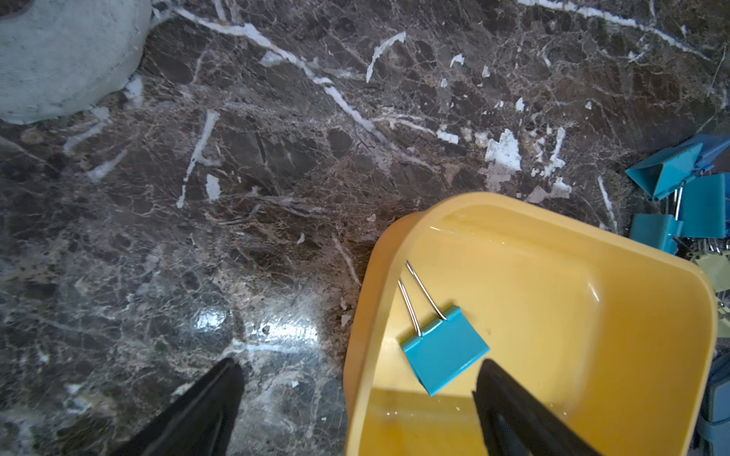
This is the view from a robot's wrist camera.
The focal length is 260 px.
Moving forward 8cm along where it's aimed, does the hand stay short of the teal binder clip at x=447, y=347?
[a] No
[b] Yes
a

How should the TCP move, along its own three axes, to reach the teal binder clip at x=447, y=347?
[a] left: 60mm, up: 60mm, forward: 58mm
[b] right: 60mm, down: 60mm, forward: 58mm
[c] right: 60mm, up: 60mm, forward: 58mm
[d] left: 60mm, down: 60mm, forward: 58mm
b

